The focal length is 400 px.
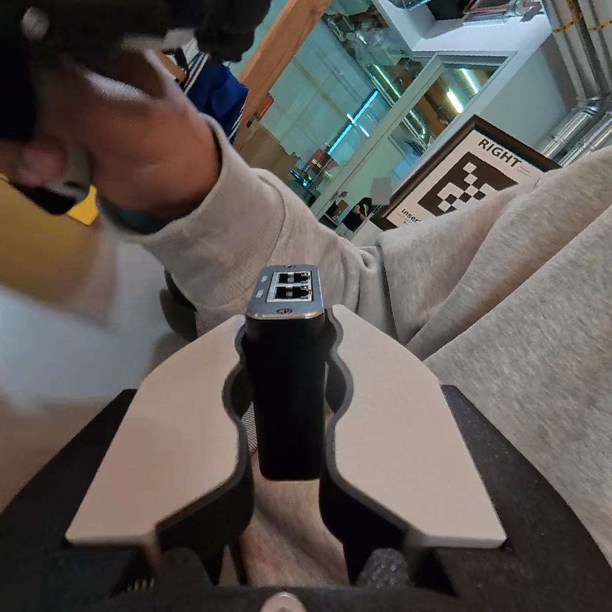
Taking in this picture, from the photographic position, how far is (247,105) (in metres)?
2.69

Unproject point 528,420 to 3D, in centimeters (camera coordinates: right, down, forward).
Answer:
(13.3, 7.1, 24.2)

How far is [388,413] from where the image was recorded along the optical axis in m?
0.09

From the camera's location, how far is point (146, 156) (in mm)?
175

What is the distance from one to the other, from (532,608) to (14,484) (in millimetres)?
164

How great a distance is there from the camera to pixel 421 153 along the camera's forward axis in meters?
4.72

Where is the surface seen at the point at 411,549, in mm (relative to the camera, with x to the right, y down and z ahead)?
(16, 39, 60)

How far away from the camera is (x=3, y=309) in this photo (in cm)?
20.3

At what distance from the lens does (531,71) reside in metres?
2.94

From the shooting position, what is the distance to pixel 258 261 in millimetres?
247

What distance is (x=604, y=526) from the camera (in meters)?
0.20

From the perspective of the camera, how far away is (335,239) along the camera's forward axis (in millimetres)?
320

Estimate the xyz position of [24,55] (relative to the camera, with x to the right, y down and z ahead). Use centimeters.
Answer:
(-8.1, -7.0, 12.0)
